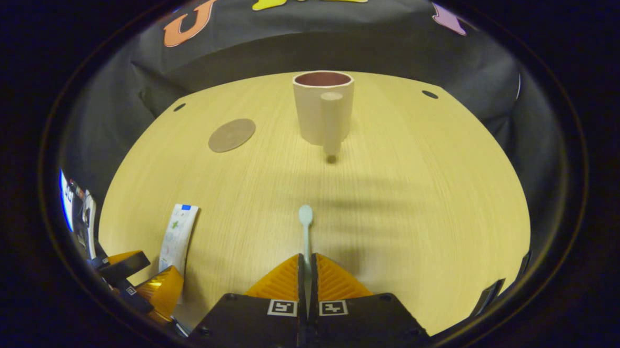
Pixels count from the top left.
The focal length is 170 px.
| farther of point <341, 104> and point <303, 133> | point <303, 133> |
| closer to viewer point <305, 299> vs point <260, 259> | point <305, 299> |
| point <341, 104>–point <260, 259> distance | 198 mm |
